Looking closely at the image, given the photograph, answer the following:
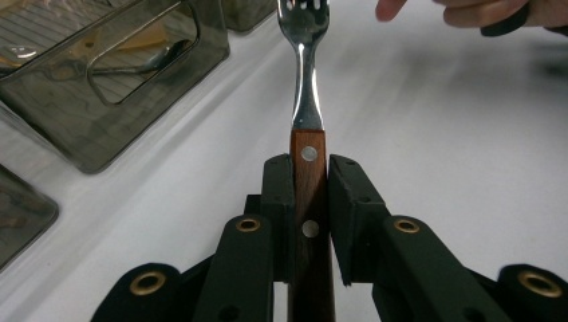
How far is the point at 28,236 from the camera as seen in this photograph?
15.8 cm

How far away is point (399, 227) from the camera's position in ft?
0.223

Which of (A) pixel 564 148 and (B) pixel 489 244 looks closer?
(B) pixel 489 244

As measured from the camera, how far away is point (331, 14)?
0.947ft

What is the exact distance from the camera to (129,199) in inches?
6.94

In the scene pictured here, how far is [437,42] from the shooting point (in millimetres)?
260

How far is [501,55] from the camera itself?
24.8 centimetres

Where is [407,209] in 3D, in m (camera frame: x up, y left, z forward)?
(-0.029, -0.073, 0.170)

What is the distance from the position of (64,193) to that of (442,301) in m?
0.208

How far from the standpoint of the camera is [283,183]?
0.083 m

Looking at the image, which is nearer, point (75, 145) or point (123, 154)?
point (75, 145)

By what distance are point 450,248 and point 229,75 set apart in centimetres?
19.7

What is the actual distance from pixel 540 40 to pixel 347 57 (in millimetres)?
175

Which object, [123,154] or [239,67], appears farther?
[239,67]

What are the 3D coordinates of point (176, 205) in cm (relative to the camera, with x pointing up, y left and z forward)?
(-2.7, 6.4, 17.3)

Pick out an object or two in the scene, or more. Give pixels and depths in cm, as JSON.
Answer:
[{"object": "riveted wood grip", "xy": [306, 134], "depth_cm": 9.7}]

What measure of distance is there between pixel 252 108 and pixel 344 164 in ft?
0.454

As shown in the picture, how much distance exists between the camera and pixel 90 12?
296 mm
